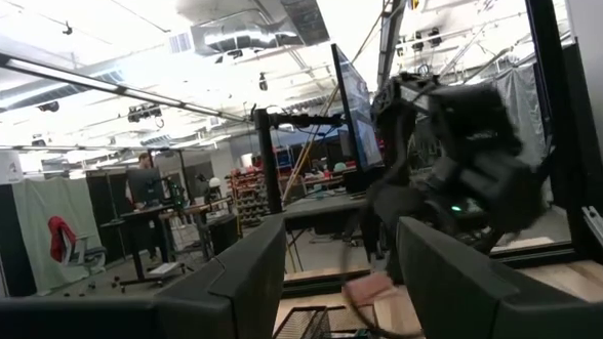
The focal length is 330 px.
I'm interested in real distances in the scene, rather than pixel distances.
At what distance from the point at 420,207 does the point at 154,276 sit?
392.0 centimetres

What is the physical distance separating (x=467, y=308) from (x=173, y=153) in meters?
5.424

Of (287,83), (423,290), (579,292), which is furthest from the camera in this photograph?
(287,83)

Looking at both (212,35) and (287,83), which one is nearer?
(212,35)

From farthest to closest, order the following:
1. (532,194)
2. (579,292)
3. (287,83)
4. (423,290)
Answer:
(287,83)
(579,292)
(532,194)
(423,290)

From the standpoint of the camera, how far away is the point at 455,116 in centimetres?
37.5

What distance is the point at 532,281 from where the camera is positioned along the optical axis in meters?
0.062

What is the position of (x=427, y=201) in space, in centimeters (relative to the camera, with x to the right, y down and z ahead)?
(14.8, 3.8, 38.6)

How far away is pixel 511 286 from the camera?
60 mm

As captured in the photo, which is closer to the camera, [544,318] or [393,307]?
[544,318]

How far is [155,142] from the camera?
514.6cm

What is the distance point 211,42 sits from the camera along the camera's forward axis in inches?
146.57

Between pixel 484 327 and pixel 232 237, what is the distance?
13.085 feet

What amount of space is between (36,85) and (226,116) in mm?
2359

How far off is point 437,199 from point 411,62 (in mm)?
4866

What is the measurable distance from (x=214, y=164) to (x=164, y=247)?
1.616 meters

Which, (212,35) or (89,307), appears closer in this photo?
(89,307)

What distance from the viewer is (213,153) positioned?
520.4cm

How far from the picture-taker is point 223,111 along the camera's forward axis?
533.4cm

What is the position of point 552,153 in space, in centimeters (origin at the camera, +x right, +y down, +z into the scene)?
(51.2, -3.4, 65.6)

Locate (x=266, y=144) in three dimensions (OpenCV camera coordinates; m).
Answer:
(-0.114, -0.080, 1.085)

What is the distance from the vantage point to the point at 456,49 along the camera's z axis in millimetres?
4665

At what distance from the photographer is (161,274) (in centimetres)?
369.4
